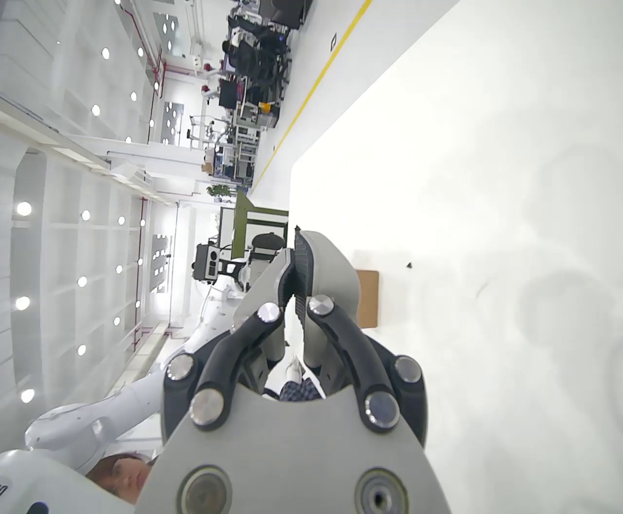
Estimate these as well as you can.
<question>distance camera the carton near (x=368, y=298)
Answer in metres. Answer in a sentence.</question>
<answer>By my estimate, the carton near (x=368, y=298) is 0.33 m from the camera.</answer>
<question>distance camera the point at (x=187, y=239)
Answer in metres. Answer in a sentence.</question>
<answer>By my estimate, the point at (x=187, y=239) is 6.36 m from the camera.</answer>
<question>distance camera the point at (x=246, y=51)
Answer in metres. Answer in a sentence.</question>
<answer>By my estimate, the point at (x=246, y=51) is 2.75 m from the camera.</answer>
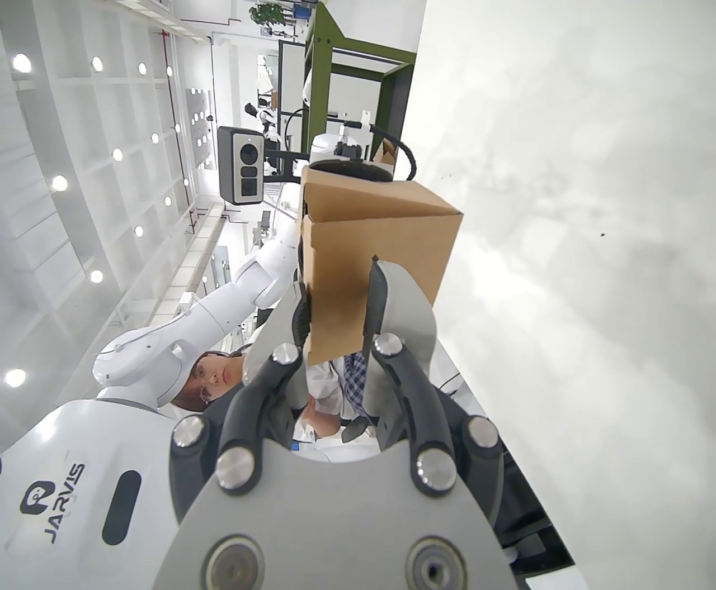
<question>distance camera the point at (x=528, y=70)
Answer in metres. Answer in a sentence.</question>
<answer>By my estimate, the point at (x=528, y=70) is 0.26 m from the camera.</answer>
<question>distance camera the carton near (x=381, y=234)
Answer in metres. Answer in a sentence.</question>
<answer>By my estimate, the carton near (x=381, y=234) is 0.13 m from the camera.</answer>
<question>distance camera the point at (x=180, y=185)
Answer in metres. Answer in a sentence.</question>
<answer>By my estimate, the point at (x=180, y=185) is 6.14 m from the camera.</answer>
